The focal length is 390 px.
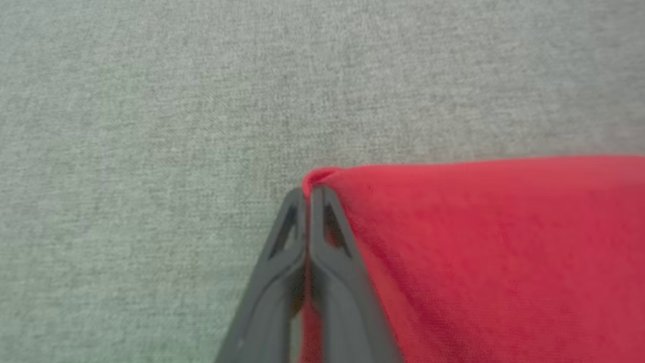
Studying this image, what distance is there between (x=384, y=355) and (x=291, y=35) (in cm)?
9.9

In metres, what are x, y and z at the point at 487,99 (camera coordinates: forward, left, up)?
(0.106, -0.044, 0.022)

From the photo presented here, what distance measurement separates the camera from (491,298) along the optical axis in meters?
0.088

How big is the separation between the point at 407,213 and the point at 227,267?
0.155 ft

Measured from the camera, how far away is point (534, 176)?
99 mm

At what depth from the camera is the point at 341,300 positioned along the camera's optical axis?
0.236 ft

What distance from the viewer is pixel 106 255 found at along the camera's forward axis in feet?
0.331

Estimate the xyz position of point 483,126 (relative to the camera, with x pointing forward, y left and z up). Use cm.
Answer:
(10.3, -4.2, 1.4)

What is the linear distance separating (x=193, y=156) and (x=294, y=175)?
0.031 metres

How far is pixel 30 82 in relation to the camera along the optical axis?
0.131 m

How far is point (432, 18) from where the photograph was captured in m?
0.119

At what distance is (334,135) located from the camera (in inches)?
4.19

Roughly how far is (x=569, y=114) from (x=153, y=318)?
0.119 meters

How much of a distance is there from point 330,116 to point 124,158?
0.205 ft

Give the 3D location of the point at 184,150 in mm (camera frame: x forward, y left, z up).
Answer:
(110, 40, 9)

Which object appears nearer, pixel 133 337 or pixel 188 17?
pixel 133 337

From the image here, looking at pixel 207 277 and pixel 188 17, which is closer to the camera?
pixel 207 277

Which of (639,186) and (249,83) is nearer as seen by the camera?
(639,186)

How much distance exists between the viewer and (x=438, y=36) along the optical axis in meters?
0.117

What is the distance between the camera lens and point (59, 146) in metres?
0.118

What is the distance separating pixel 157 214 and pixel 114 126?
0.117ft
